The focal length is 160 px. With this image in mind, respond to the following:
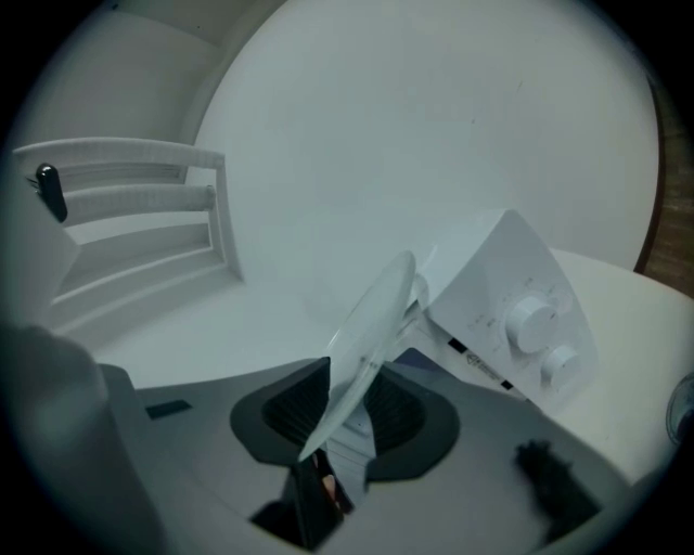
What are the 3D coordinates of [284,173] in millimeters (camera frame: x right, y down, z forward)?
(-236, -382, 529)

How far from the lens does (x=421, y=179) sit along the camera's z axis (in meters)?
0.393

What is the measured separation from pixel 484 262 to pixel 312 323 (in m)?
0.665

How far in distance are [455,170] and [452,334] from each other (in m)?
0.468

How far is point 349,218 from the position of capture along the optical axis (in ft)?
1.627

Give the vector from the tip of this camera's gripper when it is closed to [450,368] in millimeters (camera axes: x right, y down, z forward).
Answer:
(116, 45, 38)

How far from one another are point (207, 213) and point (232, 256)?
0.356 metres

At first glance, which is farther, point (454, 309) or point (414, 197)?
point (414, 197)

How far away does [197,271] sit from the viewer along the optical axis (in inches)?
26.12

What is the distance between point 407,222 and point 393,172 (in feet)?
0.494

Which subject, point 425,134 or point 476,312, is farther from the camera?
point 425,134

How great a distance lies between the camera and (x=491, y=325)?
9.3 centimetres

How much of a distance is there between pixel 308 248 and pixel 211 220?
2.336 ft

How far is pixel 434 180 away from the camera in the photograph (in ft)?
1.254

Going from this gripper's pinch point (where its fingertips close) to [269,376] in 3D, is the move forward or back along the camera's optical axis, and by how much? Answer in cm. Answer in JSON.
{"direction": "back", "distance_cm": 3.3}

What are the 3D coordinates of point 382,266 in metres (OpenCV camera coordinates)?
(0.106, -0.032, 0.502)

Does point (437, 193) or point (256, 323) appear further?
point (256, 323)

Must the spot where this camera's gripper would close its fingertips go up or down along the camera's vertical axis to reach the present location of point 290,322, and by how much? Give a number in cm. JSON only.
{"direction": "down", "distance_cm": 16.1}

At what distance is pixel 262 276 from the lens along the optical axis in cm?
70.8

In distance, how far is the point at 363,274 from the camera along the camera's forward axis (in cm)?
53.2

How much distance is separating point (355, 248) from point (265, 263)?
1.394 feet

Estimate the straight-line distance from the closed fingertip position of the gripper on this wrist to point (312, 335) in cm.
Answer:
63.8

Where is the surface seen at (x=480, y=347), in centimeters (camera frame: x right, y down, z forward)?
(10.1, 5.4, 9.9)

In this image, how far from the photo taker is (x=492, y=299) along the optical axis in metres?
0.089

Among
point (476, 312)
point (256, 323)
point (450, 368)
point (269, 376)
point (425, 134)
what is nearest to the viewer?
point (269, 376)

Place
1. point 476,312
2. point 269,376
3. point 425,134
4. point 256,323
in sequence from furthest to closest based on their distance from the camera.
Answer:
point 256,323 → point 425,134 → point 476,312 → point 269,376

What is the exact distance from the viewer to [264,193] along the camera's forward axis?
1.913ft
